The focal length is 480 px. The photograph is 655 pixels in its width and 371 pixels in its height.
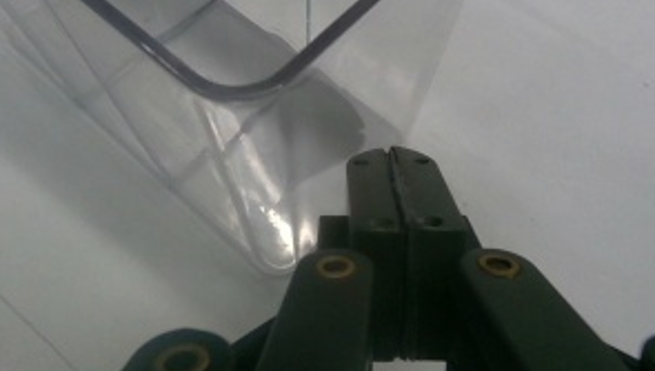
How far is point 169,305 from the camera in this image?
5.02 inches

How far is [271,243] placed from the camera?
0.119m

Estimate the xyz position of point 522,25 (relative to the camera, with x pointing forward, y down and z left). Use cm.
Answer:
(17.0, -5.8, -7.1)

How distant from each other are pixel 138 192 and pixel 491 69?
12.0 cm

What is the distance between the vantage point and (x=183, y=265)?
0.432 ft

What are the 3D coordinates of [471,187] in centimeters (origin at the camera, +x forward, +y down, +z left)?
(14.4, 0.1, -4.3)

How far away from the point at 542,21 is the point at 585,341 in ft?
0.487

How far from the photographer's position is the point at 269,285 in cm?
12.3

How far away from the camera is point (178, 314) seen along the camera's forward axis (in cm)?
12.7

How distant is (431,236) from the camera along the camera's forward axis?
77 millimetres

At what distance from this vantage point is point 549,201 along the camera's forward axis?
14.3cm

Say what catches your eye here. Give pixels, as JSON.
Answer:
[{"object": "clear box", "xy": [240, 85]}]

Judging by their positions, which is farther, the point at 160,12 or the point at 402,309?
the point at 160,12

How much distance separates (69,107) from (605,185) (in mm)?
167

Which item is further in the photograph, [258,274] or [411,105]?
[411,105]

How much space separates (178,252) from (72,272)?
0.090 ft

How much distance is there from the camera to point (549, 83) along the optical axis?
0.527ft

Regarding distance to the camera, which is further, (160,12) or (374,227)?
(160,12)
